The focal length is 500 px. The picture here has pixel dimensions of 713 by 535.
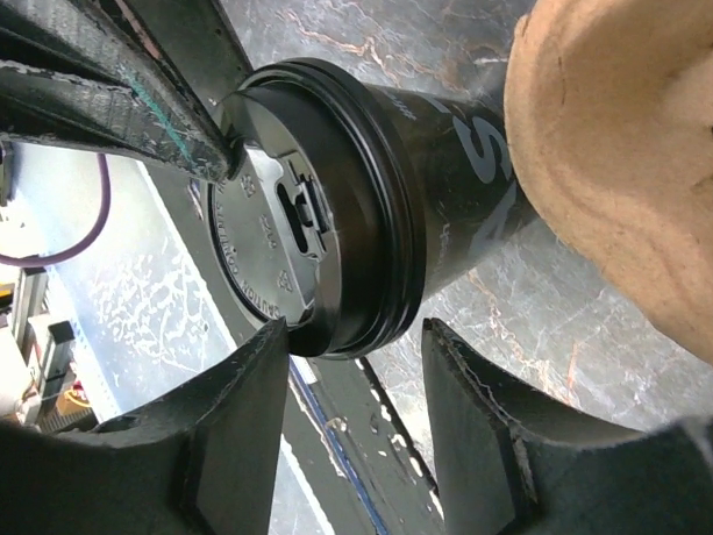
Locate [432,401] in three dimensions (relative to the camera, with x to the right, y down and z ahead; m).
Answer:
(0.019, 0.034, 0.128)

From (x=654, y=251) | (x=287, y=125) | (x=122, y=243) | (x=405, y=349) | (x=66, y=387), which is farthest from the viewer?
(x=66, y=387)

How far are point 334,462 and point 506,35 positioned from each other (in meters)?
0.269

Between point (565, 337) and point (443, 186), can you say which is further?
point (565, 337)

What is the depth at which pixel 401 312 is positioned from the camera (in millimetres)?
133

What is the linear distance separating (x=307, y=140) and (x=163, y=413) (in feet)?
0.231

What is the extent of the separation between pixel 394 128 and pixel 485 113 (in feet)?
0.241

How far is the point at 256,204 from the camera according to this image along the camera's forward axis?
0.147 m

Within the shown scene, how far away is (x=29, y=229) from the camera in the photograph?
70.4 centimetres

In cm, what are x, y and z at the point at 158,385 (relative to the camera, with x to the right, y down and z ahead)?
(-20.3, 12.1, 51.6)

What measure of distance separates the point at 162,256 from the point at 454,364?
1.248ft

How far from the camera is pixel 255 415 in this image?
0.099 metres

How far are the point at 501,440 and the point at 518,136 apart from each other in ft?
0.238

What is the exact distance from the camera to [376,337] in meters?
0.138

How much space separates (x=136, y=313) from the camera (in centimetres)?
50.9

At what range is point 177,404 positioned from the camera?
0.084 meters

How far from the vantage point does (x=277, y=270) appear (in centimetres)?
14.8

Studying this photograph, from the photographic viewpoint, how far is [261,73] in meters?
0.139

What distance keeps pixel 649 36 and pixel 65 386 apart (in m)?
0.917

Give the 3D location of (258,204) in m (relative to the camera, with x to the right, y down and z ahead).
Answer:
(-0.028, -0.018, 0.146)

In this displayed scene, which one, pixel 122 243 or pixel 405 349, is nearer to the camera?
pixel 405 349

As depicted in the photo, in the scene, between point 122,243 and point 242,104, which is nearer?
point 242,104

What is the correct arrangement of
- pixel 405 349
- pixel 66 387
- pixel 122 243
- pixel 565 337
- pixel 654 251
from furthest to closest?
pixel 66 387
pixel 122 243
pixel 405 349
pixel 565 337
pixel 654 251
